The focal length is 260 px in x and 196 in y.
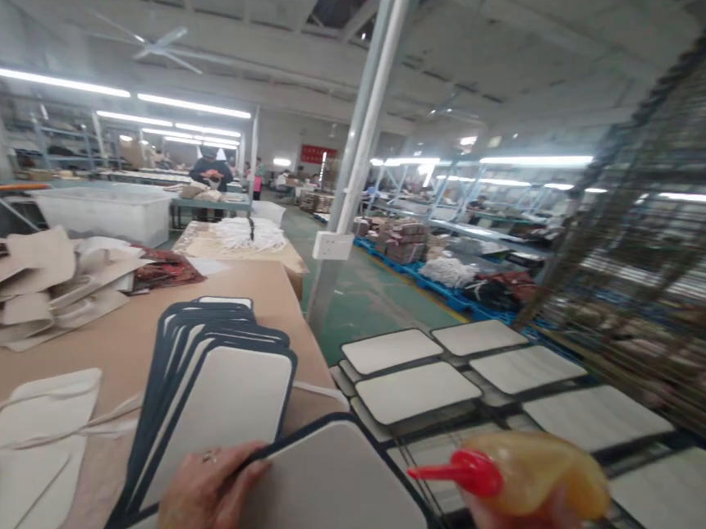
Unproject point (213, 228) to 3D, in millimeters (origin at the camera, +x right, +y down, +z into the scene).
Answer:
(-966, -336, 1659)

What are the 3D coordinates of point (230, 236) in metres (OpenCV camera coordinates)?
(-0.764, -0.229, 1.505)

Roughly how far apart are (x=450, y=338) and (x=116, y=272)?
114.8cm

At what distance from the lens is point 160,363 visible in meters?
0.37

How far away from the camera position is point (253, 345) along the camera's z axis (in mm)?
405

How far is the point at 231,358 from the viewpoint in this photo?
375 mm

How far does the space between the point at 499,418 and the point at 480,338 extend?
12.60 inches

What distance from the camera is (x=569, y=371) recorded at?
87.8cm

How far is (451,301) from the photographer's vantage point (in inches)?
116.52

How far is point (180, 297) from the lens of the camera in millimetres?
786

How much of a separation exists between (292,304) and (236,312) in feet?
1.27

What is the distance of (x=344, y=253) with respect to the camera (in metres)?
0.64

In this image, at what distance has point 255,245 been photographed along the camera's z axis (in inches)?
60.69

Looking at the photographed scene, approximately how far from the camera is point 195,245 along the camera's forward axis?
1.39 metres

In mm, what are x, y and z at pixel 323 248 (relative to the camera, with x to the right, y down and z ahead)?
(-72, -52, 611)

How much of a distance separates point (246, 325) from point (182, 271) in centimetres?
70.2
